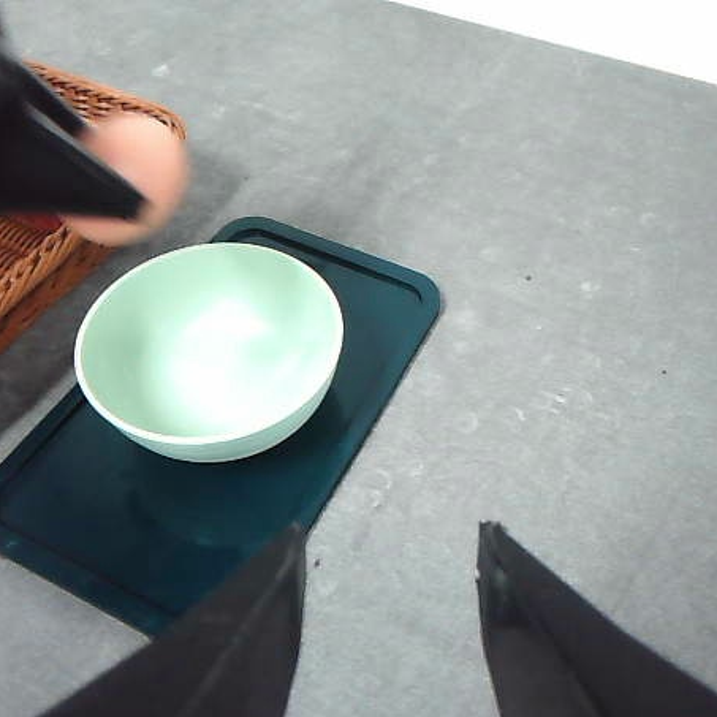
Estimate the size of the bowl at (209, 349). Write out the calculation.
True span ≈ 13.3 cm
Edge pixels: (75, 352), (339, 352)
Apparent span = 339 - 75 = 264 px
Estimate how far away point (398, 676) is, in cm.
33.1
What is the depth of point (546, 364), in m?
0.439
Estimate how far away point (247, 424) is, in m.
0.399
